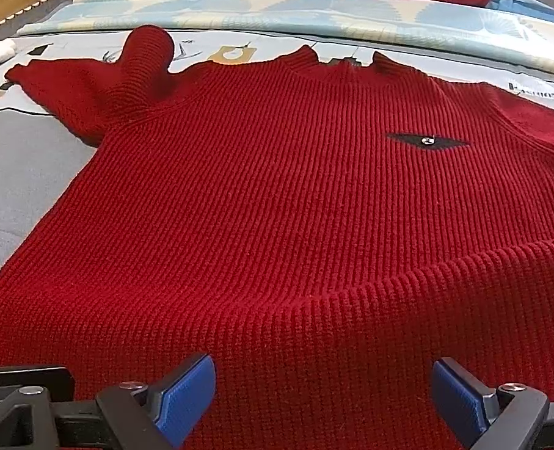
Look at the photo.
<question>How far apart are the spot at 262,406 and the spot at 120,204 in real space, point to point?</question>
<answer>23.0cm</answer>
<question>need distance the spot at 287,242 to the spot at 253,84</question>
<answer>26.6cm</answer>
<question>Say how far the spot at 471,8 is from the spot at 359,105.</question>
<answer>52.0cm</answer>
